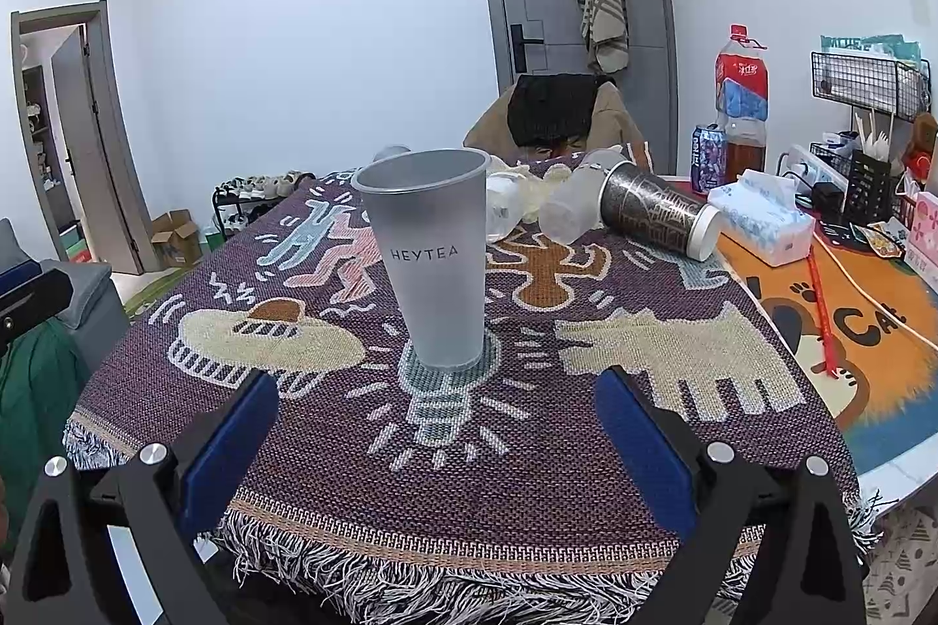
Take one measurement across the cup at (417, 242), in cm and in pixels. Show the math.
Physical span: about 14.5 cm
Edges: (414, 351), (421, 152)
Span in pixels = sqrt((421 - 414)^2 + (351 - 152)^2) = 199 px
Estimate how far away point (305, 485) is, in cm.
20.9
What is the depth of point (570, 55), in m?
1.631
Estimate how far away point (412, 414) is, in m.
0.260
